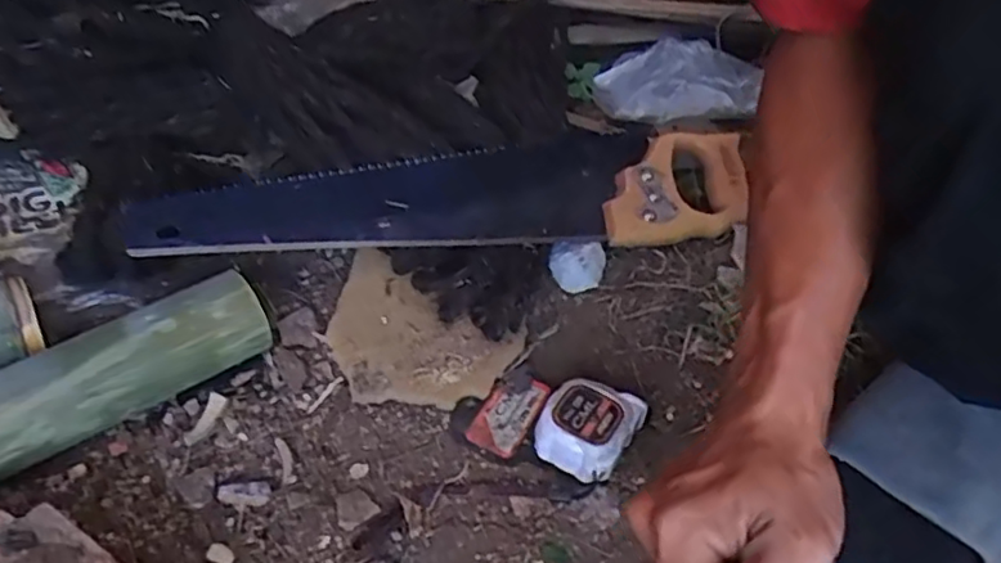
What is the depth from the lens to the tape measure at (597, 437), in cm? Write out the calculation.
Edges: (609, 386), (561, 471)
Real size across the view ~ 6.5 cm
Size in the image = sqrt((609 - 561)**2 + (471 - 386)**2) = 98 px
Focal length ~ 740 px
Distance = focal length * real size / size in the image = 740 * 6.5 / 98 = 49.1 cm
